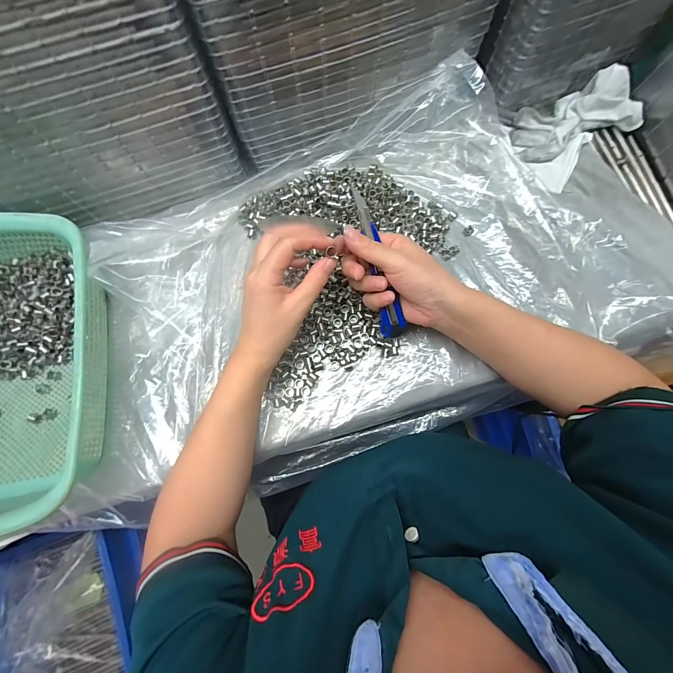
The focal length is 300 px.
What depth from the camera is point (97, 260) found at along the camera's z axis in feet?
1.018

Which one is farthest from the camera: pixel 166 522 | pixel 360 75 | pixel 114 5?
pixel 360 75

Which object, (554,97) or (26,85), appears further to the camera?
(554,97)

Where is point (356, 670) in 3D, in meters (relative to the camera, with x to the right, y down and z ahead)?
(0.009, 0.152, 0.135)

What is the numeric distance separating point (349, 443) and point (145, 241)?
354mm

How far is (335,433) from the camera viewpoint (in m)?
0.322

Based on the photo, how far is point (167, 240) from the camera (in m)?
0.335

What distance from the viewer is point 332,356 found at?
0.335 metres

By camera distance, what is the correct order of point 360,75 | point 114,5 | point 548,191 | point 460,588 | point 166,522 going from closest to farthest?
1. point 460,588
2. point 114,5
3. point 166,522
4. point 360,75
5. point 548,191

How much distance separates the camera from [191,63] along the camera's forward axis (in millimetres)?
251

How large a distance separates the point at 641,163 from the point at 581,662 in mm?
509

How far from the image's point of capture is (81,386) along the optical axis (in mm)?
271

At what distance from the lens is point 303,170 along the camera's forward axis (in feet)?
1.241

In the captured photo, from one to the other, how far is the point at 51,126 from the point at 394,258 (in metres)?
0.320

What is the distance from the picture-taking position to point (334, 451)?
0.405 meters

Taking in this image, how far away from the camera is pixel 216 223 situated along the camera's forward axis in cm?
37.5

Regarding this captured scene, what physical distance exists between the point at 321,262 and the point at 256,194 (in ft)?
0.598

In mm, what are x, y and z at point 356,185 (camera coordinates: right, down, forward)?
(24, -185, 362)

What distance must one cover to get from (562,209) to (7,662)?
1.310 meters

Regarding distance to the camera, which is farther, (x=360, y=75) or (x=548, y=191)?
(x=548, y=191)

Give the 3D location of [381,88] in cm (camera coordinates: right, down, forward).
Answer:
(5.0, -27.6, 32.8)

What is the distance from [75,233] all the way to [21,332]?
13.8 cm

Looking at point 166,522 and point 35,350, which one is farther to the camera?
point 35,350
